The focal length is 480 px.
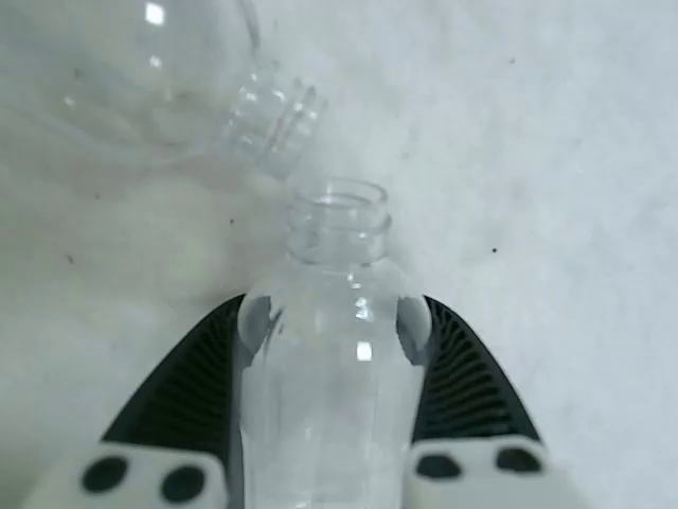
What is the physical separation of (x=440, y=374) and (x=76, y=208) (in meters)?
0.096

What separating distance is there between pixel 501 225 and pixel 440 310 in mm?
27

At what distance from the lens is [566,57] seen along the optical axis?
0.373ft

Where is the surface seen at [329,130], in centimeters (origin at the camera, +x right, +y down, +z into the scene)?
(-0.4, -3.0, 11.5)

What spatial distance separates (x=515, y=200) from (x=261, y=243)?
6.7 cm

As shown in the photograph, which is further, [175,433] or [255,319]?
[255,319]

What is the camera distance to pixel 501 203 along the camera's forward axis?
12.3cm

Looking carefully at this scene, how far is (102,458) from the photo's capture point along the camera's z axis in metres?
0.075

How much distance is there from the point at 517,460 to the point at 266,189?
3.18 inches

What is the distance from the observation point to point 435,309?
0.406ft

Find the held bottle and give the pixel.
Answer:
(323,424)

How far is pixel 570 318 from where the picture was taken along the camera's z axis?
0.134 m

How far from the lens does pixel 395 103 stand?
11.5cm

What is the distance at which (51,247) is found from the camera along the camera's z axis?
0.399ft

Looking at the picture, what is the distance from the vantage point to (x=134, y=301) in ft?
0.417

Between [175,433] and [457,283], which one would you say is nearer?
[175,433]

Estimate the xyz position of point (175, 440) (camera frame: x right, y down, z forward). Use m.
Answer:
(-0.029, 0.032, 0.083)
